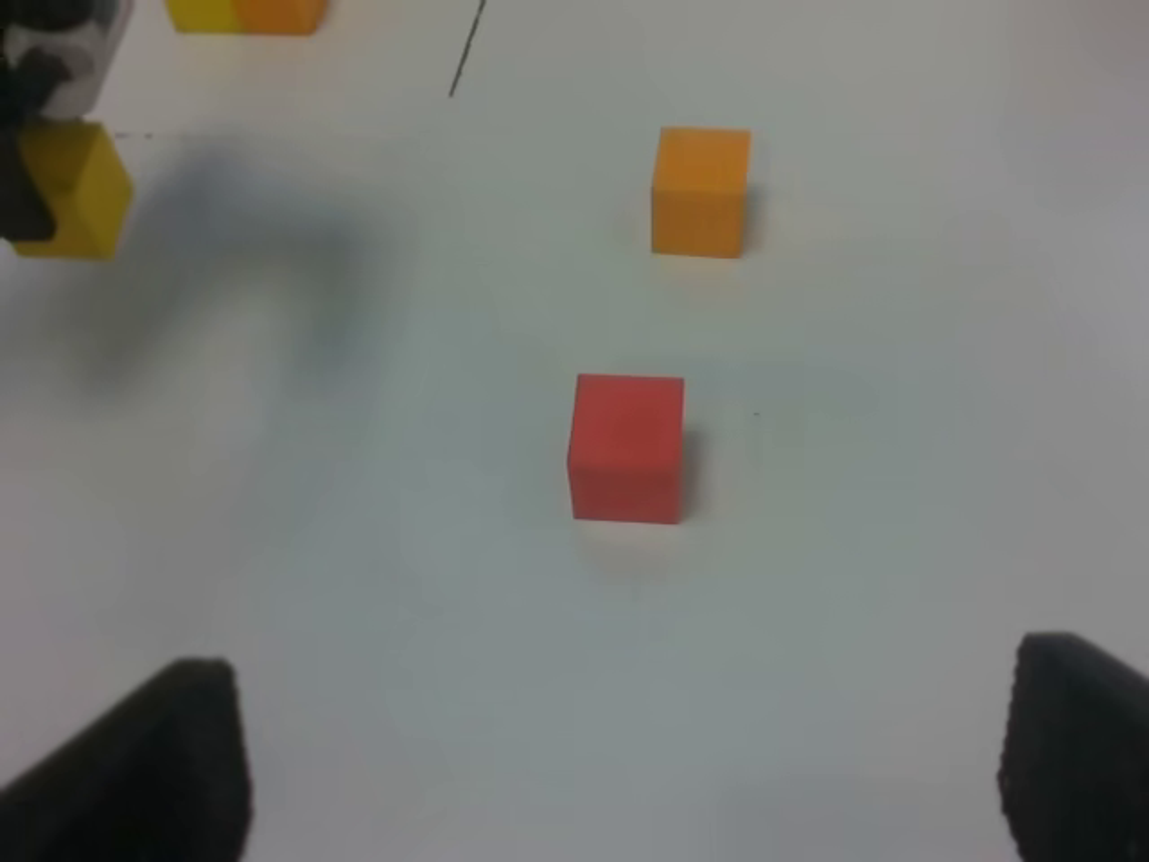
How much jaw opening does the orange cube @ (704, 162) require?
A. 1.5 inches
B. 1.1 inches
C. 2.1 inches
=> A
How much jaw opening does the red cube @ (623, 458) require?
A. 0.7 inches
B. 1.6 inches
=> B
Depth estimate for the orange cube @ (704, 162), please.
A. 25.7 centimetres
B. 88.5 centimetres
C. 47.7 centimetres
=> C
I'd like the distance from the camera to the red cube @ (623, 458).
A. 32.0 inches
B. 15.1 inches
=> B
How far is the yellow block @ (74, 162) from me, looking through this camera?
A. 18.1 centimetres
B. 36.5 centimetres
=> B
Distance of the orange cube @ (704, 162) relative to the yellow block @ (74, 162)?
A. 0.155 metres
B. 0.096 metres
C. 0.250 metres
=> C
